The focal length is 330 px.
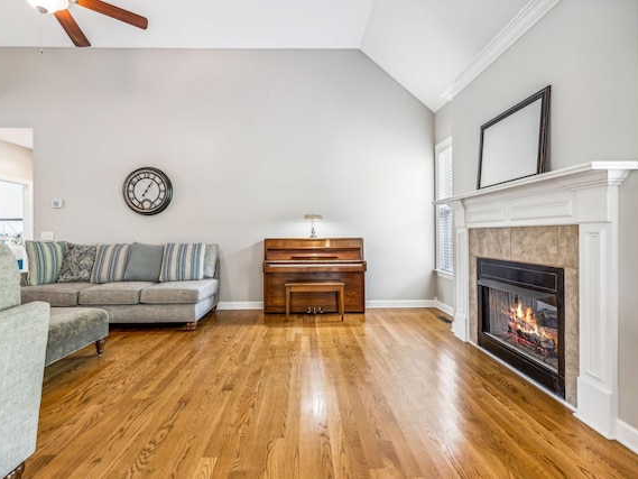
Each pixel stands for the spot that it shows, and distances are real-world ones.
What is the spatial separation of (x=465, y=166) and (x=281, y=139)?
237 cm

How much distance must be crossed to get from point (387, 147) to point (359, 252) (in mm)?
1509

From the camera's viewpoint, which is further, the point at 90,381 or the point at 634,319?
the point at 90,381

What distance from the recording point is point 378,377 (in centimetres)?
231

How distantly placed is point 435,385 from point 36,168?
530cm

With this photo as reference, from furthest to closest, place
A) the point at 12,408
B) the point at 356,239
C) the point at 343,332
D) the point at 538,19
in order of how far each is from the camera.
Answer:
the point at 356,239, the point at 343,332, the point at 538,19, the point at 12,408

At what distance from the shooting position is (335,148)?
14.7 ft

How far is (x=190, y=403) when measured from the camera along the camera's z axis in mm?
1941

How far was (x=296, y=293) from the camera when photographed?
4.13 m

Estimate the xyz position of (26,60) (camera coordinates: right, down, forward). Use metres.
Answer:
(-3.86, -2.36, 4.31)

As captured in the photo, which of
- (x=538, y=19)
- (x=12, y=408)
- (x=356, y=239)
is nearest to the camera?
(x=12, y=408)

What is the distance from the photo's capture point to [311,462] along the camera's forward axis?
143 cm

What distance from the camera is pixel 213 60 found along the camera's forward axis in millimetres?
4403

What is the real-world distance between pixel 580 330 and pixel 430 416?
946 mm

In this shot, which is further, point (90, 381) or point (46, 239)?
point (46, 239)

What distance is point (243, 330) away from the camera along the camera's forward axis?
3483mm

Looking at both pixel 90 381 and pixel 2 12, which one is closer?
pixel 90 381

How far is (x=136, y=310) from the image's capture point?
3479 millimetres

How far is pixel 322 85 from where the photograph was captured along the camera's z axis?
4.47m

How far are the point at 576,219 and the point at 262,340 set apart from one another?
101 inches

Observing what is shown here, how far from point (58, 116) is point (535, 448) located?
5845 millimetres

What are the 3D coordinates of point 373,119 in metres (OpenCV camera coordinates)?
(0.73, -1.61, 4.49)

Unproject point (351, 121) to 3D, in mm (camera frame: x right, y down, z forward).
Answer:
(433, -1581, 4491)
